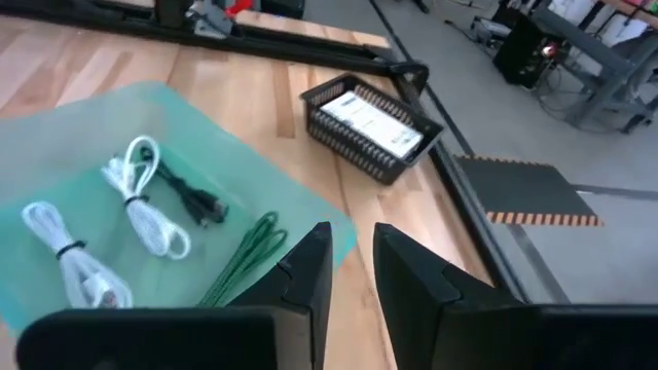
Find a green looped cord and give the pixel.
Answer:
(247,256)

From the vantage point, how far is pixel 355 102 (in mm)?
436

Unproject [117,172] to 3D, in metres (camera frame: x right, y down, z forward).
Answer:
(-0.181, -0.009, 0.288)

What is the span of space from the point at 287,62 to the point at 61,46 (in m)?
0.31

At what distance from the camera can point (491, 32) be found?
3.32m

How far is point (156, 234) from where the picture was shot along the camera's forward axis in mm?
268

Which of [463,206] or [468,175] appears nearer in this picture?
[463,206]

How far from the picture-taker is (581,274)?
5.209 ft

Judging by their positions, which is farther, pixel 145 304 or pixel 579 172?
pixel 579 172

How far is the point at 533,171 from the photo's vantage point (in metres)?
2.08

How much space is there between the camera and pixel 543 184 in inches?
78.94

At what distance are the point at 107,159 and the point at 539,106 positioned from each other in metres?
3.26

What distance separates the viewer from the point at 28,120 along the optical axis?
257 millimetres

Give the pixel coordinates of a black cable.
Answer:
(194,204)

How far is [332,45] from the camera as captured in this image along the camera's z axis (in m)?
0.60

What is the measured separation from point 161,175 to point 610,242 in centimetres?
228.3

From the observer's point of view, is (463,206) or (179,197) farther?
(463,206)

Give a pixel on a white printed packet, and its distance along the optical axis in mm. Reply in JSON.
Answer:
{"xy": [368, 118], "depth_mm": 419}

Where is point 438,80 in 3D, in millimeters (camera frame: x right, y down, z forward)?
(901, -823, 2709)

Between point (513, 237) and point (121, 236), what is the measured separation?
1787mm
